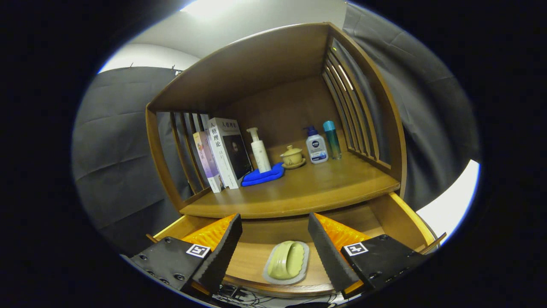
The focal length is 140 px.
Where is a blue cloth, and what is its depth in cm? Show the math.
Location: (262, 175)
Endpoints: (242, 181), (284, 169)
Size in pixels = √((284 − 242)² + (181 − 169)²) = 44 px
Physical size ≈ 14.0 cm
Distance from the camera = focal length × physical size ÷ size in pixels = 140 × 14.0 ÷ 44 = 44.5 cm
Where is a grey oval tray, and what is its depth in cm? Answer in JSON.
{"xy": [306, 257], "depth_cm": 18.2}
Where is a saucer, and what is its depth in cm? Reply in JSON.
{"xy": [295, 166], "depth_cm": 46.6}
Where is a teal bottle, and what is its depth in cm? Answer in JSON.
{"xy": [332, 139], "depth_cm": 41.6}
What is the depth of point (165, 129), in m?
0.789
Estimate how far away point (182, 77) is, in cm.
22.2
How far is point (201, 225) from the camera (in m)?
0.338
